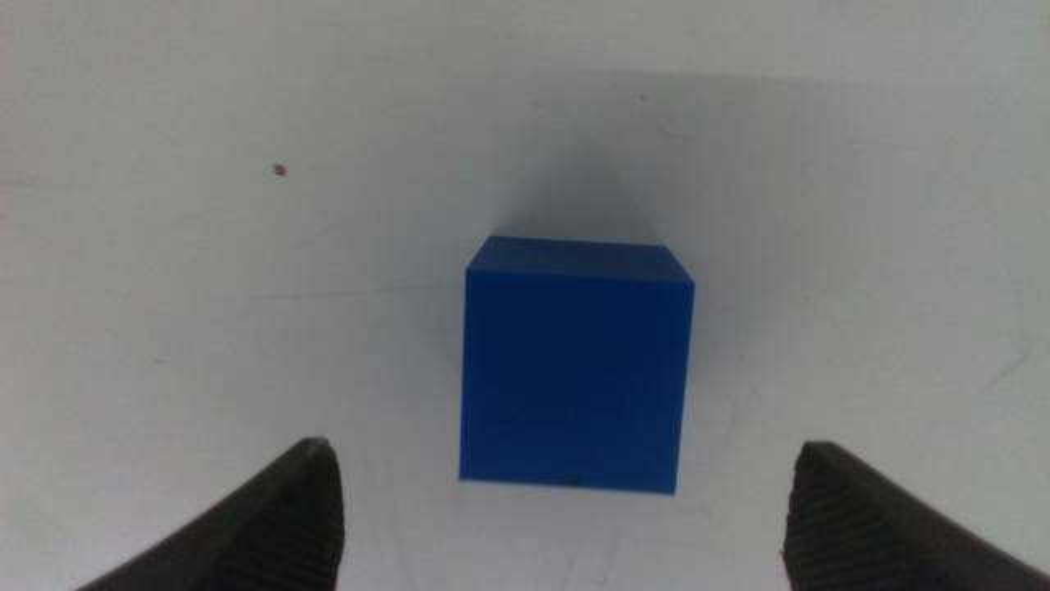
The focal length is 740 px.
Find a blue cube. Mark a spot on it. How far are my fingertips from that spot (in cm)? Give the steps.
Where the fingertips would meet: at (559, 499), depth: about 11.9 cm
Blue cube: at (578, 320), depth: about 15.9 cm
Forward = object depth - fingertip depth = 15.9 - 11.9 = 4.0 cm
Right of the fingertips: about 0.6 cm
Down from the fingertips: about -2.7 cm
Distance = sqrt(forward^2 + right^2 + down^2) = sqrt(4.0^2 + 0.6^2 + (-2.7)^2) = 4.9 cm
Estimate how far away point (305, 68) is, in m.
0.200
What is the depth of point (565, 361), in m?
0.161
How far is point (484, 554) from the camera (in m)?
0.225
